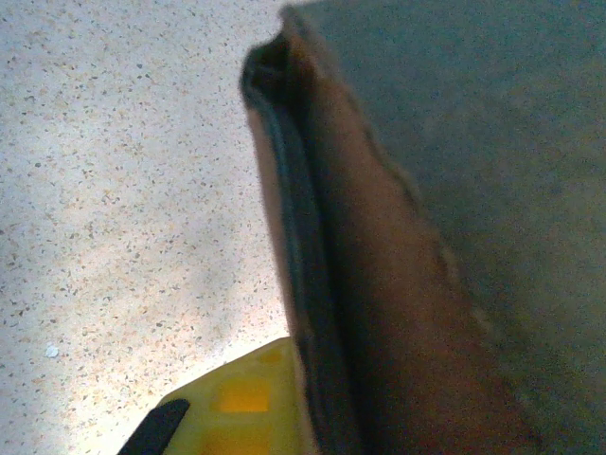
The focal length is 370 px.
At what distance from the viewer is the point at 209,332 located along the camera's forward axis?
32.5 centimetres

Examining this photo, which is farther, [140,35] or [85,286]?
[140,35]

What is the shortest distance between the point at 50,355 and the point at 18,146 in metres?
0.139

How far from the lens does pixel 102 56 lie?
274 millimetres

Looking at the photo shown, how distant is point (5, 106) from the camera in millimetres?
233

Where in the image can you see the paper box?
(398,283)

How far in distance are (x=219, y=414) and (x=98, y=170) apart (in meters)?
0.257

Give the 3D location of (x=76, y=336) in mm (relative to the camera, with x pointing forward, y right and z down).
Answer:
(254, -158, 76)

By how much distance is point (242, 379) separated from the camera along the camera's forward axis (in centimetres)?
7.2

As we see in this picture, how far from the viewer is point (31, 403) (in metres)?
0.235

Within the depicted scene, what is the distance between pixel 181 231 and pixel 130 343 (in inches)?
3.74

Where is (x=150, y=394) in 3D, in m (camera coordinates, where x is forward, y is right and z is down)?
(0.286, -0.120, 0.131)

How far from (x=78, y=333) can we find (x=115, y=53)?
0.209 metres

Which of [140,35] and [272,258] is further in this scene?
[272,258]

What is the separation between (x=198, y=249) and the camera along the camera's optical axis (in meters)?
0.321

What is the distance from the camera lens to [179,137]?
31.3 centimetres

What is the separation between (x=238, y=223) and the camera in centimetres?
35.0

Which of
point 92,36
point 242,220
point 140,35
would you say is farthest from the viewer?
point 242,220
